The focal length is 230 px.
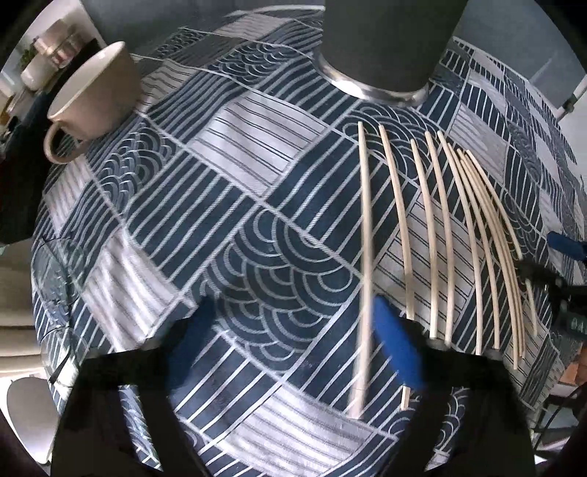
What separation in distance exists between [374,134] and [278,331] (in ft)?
0.48

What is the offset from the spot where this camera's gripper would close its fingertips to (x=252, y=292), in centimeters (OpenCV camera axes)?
(-2.2, -0.6, -1.0)

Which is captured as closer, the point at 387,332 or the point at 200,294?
the point at 387,332

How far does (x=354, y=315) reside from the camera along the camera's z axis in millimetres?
117

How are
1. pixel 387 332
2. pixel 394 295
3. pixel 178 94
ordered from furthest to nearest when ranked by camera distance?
pixel 178 94, pixel 394 295, pixel 387 332

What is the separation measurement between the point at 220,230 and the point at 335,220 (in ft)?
0.22

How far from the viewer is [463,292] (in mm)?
118

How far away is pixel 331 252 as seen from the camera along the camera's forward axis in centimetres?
12.5

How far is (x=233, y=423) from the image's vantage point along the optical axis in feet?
0.33

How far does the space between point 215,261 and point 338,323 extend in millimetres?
77

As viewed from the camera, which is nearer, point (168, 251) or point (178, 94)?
point (168, 251)

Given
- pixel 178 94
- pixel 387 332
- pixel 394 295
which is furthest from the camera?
pixel 178 94

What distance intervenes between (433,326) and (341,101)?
0.571ft

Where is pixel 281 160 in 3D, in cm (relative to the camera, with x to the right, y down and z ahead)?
(-0.7, -5.1, 13.9)

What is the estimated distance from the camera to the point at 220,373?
0.11 meters

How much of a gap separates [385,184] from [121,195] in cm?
19.2

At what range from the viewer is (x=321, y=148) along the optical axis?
0.14m

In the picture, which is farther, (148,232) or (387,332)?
(148,232)

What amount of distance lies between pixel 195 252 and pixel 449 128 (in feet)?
0.74

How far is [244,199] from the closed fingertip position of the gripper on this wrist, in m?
0.07

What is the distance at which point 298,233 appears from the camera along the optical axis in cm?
12.8

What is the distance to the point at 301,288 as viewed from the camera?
12.1cm

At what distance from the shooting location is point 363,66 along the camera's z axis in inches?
5.14

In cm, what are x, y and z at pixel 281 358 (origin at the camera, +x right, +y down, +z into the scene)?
(-0.6, 6.5, 11.2)

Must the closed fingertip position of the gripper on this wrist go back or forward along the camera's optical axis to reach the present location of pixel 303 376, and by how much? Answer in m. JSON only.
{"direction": "back", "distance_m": 0.021}

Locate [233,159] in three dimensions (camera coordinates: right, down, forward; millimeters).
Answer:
(-39, -53, 139)

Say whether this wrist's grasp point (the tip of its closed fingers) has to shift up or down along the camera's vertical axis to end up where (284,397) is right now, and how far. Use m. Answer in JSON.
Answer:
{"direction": "down", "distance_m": 0.056}
